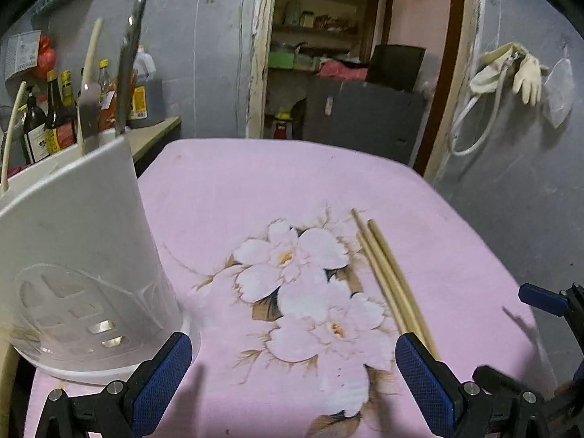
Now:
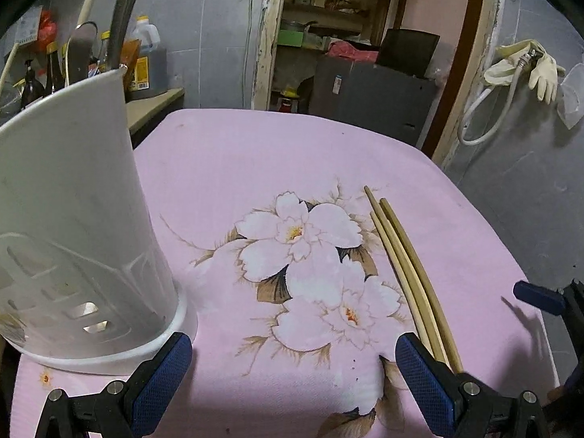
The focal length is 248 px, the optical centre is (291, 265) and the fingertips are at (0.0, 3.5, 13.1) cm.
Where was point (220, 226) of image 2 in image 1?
[218, 253]
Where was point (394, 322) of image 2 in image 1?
[379, 334]
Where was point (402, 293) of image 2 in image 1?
[387, 306]
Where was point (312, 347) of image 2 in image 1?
[302, 358]
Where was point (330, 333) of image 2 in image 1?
[317, 345]
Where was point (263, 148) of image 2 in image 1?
[255, 177]
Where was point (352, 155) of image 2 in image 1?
[340, 178]
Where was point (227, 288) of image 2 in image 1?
[225, 309]
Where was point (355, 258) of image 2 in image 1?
[342, 277]
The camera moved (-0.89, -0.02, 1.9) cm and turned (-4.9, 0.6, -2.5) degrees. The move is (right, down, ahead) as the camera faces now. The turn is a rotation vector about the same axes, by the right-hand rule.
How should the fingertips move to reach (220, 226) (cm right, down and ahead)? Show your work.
Same point in image 1: (218, 253)
Lens distortion: small
Without the rotation = (218, 253) rotated by (4.9, -0.6, 2.5) degrees = (216, 228)
Shift in x = 216 - 220 = -4 px, too small to triangulate
Estimated depth ≈ 18.2 cm
Right of the camera ≈ -5.4 cm
Down from the camera ≈ -3.0 cm
Offset = (right, down, depth) - fingertips = (-5.4, -3.0, 18.2) - (0.0, 3.5, 13.1) = (-5.4, -6.5, 5.1) cm
Between the fingers? no
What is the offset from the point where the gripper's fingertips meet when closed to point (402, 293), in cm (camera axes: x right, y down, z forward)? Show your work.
Same point in image 1: (387, 306)
Lens distortion: too large to triangulate
Estimated depth ≈ 16.9 cm
Right of the camera ≈ 8.2 cm
Down from the camera ≈ 2.1 cm
Offset = (right, down, depth) - fingertips = (8.2, 2.1, 16.9) - (0.0, 3.5, 13.1) = (8.2, -1.4, 3.8) cm
Between the fingers? no
